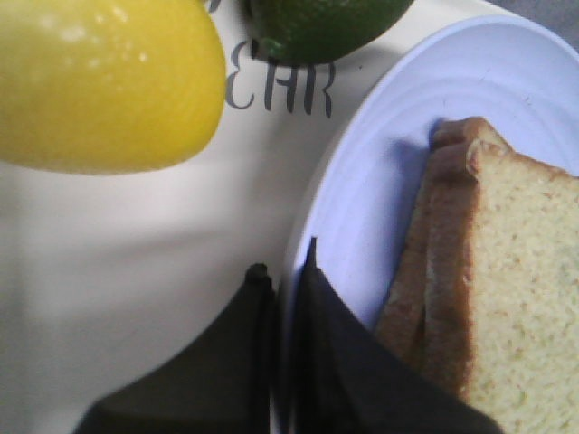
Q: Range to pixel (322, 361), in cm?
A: 7.3cm
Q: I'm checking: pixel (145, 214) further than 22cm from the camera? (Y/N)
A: N
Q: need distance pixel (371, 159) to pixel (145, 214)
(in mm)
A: 83mm
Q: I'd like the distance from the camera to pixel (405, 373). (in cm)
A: 6.9cm
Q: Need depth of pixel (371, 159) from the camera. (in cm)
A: 16.6cm
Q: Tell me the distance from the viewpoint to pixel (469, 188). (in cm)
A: 16.1cm
